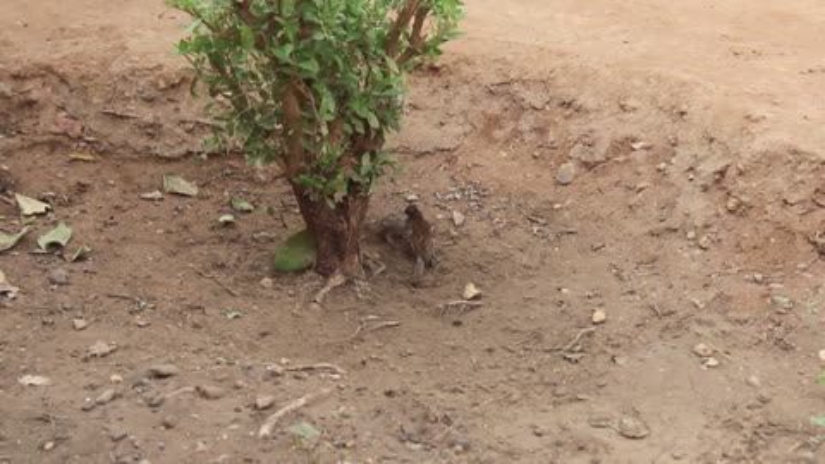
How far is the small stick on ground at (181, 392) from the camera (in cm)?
303.1
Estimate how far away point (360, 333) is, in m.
3.552
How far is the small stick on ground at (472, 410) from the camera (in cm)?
304.1
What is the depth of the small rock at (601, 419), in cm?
306.6
